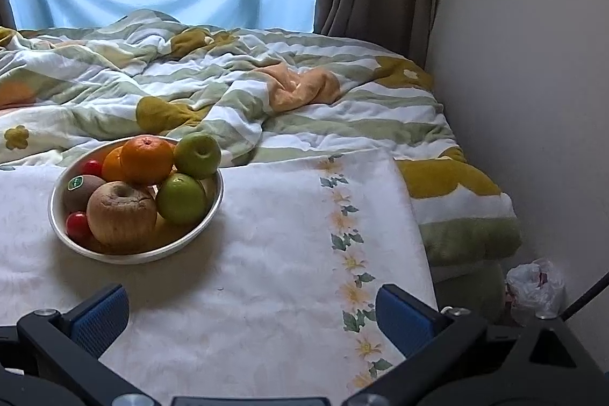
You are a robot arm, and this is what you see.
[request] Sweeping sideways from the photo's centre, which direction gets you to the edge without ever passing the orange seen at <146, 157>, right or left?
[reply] right
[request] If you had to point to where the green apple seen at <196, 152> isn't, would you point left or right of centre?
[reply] right
